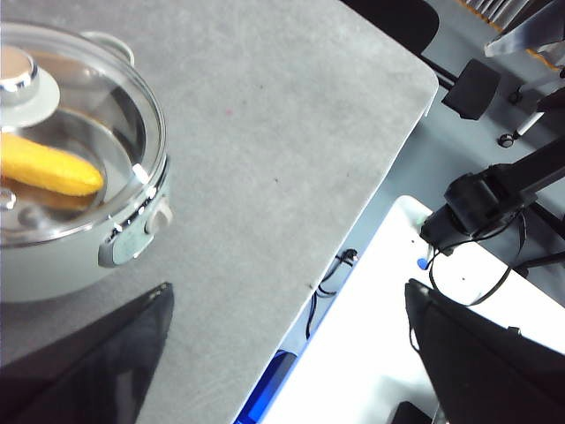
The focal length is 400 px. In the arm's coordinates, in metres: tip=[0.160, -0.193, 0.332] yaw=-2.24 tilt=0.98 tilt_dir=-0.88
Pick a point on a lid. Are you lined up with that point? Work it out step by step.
Lid: pixel (75, 99)
Spot straight below the gripper: (186, 419)
Gap right in the image ≈ -0.168 m
Gap up in the image ≈ 0.291 m
Image right, in the arm's axes = (cos(yaw), sin(yaw)) = (cos(-2.24), sin(-2.24)) = (-0.620, -0.784)
Image up, in the arm's axes = (-sin(yaw), cos(yaw)) = (0.784, -0.620)
Move = gap right * image right + gap up * image up = -0.168 * (-0.620, -0.784) + 0.291 * (0.784, -0.620) = (0.332, -0.049) m
Goal = tip + move = (0.160, -0.193) + (0.332, -0.049) = (0.492, -0.242) m
Length of the move = sqrt(0.332^2 + (-0.049)^2) = 0.336 m
Lined up (within 0.02 m)? 0.336 >= 0.02, so no
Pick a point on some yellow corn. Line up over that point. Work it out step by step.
Yellow corn: pixel (38, 165)
Spot straight below the gripper: (186, 419)
Gap right in the image ≈ -0.163 m
Gap up in the image ≈ 0.175 m
Image right, in the arm's axes = (cos(yaw), sin(yaw)) = (cos(-2.24), sin(-2.24)) = (-0.620, -0.784)
Image up, in the arm's axes = (-sin(yaw), cos(yaw)) = (0.784, -0.620)
Move = gap right * image right + gap up * image up = -0.163 * (-0.620, -0.784) + 0.175 * (0.784, -0.620) = (0.238, 0.019) m
Goal = tip + move = (0.160, -0.193) + (0.238, 0.019) = (0.398, -0.174) m
Length of the move = sqrt(0.238^2 + 0.019^2) = 0.239 m
Already lined up (within 0.02 m)? 0.239 >= 0.02, so no
